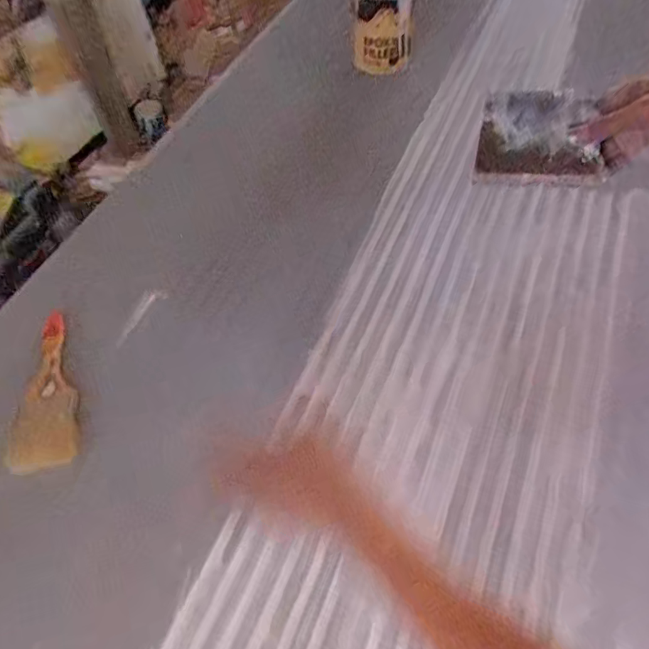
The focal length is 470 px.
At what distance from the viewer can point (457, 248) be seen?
0.62 metres

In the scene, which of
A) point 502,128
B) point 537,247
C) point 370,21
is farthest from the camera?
point 370,21

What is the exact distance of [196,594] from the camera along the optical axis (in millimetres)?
429

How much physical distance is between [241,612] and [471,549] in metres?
0.22

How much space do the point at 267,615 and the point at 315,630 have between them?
4.4cm

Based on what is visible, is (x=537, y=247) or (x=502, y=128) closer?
(x=502, y=128)

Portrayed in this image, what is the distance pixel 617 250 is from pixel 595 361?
0.565ft

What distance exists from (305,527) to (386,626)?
0.11m

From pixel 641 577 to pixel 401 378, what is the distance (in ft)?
0.92

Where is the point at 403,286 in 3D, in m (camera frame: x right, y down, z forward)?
(0.100, -0.048, 0.596)

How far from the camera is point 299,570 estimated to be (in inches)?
17.02

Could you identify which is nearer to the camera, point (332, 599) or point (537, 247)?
point (332, 599)

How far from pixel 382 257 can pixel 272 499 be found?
0.33 meters

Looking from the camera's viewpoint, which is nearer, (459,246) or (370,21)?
(459,246)

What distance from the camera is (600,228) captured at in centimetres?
61.6

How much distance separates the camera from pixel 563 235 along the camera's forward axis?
0.61 meters

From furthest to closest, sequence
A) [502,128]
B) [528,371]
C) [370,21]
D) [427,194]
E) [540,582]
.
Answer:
[370,21] → [427,194] → [528,371] → [502,128] → [540,582]

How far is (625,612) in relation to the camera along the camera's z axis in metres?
0.41

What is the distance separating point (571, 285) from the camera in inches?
22.71

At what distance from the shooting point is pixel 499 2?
854mm

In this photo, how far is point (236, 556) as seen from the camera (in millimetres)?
441

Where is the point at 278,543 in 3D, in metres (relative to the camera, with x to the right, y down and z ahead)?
(-0.044, 0.207, 0.442)

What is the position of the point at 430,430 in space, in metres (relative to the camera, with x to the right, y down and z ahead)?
(0.113, 0.113, 0.497)
